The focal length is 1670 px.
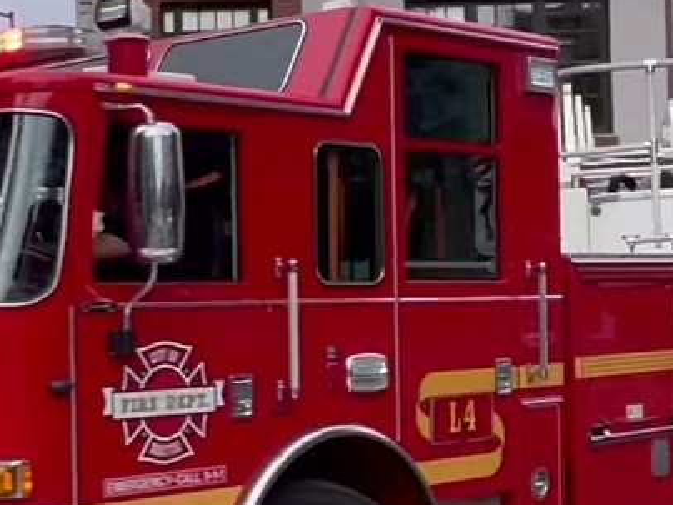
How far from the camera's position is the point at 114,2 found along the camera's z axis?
21.5ft

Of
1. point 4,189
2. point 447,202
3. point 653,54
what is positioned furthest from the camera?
point 653,54

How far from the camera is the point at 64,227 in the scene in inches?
226

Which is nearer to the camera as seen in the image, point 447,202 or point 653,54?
point 447,202

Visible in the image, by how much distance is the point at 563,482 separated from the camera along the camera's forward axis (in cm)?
792

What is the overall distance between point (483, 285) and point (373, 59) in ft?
3.83

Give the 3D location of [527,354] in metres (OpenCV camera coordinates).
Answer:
(0.86, 0.46, 7.71)

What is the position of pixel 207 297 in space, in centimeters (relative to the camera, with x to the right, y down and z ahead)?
(-49, 17, 627)

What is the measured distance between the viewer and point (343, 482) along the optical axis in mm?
7045

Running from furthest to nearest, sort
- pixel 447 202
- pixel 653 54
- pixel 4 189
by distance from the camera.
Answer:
pixel 653 54 → pixel 447 202 → pixel 4 189

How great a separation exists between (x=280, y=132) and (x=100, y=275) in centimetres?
109

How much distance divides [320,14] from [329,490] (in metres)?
2.05

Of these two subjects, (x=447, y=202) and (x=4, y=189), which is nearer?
(x=4, y=189)

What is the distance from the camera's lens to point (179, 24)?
23776 millimetres

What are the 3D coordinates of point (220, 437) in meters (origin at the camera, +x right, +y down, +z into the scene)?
(-0.44, 0.70, 6.27)

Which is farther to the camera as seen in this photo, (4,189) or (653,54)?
(653,54)

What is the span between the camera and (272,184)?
653cm

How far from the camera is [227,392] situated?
6.30m

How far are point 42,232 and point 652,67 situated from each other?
228 inches

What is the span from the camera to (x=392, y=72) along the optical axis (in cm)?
714

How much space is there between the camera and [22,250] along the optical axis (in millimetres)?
5692

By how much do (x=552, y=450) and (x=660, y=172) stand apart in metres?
3.52

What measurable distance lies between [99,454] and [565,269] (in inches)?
118
